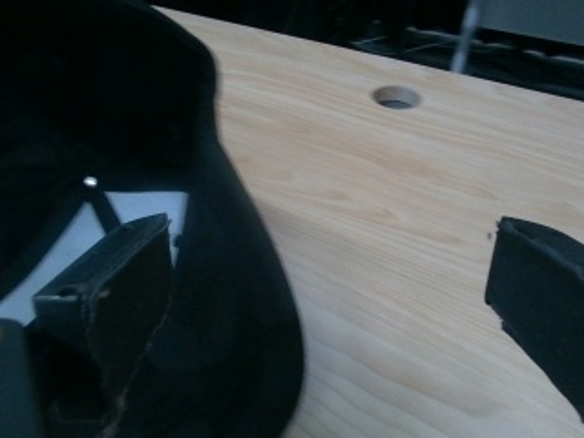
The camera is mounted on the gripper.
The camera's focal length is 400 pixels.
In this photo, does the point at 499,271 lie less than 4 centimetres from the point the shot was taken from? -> nope
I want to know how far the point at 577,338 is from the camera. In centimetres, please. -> about 7 centimetres
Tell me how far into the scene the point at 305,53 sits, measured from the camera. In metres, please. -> about 0.49 metres
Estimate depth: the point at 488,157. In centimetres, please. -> about 33 centimetres
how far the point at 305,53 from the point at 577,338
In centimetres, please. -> about 48 centimetres
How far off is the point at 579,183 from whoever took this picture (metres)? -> about 0.31 metres
